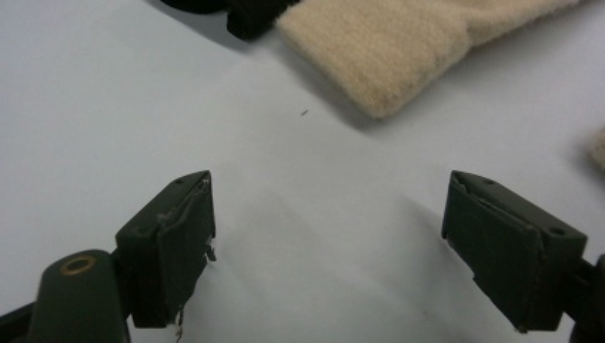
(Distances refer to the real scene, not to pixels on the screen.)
[INFO] the spot at pixel x=29, y=85 distance from the spot at pixel x=92, y=206: 84mm.
[INFO] the spot at pixel x=440, y=190 → the spot at pixel x=307, y=316 length: 66mm.
[INFO] Euclidean distance the spot at pixel x=417, y=137 to the spot at pixel x=221, y=103: 87mm.
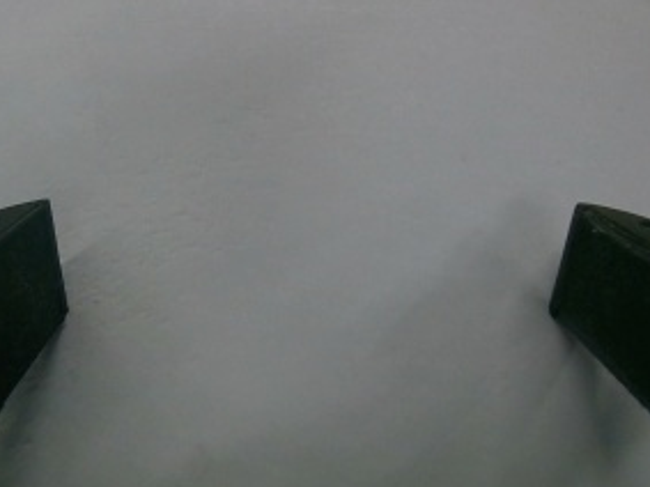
[INFO] the spot at pixel x=242, y=51 distance from the spot at pixel x=575, y=453: 109mm.
[INFO] the spot at pixel x=28, y=47 → the spot at pixel x=625, y=474 length: 154mm.
[INFO] Euclidean distance the spot at pixel x=111, y=221 to the spot at pixel x=409, y=21: 90mm.
